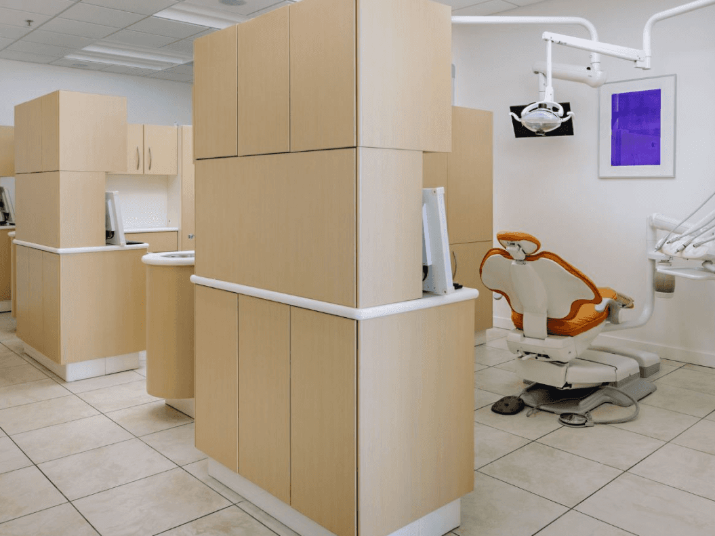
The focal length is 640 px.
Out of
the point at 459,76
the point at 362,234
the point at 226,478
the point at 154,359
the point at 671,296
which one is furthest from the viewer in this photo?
the point at 459,76

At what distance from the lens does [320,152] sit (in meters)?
2.40

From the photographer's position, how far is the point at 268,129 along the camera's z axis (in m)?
2.65

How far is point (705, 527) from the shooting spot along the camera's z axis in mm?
2778

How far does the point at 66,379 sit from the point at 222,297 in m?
2.59

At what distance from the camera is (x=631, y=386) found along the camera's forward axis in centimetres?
463

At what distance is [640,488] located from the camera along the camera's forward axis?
3.15 m

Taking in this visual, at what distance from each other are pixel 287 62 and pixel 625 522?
7.91 feet

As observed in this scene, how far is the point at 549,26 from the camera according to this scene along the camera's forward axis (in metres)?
6.19

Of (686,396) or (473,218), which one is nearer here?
(686,396)

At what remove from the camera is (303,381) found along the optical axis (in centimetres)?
253

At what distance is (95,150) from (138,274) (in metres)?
1.02

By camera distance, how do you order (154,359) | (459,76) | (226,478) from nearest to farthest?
(226,478) → (154,359) → (459,76)

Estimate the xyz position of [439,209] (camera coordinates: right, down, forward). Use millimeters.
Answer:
(329, -237, 2594)

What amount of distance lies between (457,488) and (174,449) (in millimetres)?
1699

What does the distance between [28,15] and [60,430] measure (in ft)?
16.1

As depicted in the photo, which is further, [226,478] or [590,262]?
[590,262]

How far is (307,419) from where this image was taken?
2521 millimetres

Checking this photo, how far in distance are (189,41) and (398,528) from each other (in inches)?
277

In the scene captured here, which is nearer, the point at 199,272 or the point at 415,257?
the point at 415,257

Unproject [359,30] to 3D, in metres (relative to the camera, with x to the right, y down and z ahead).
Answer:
(0.01, -0.82, 2.22)

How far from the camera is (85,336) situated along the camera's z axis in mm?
4889

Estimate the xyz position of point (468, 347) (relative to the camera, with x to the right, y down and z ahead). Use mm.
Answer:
(472, 340, 2739)
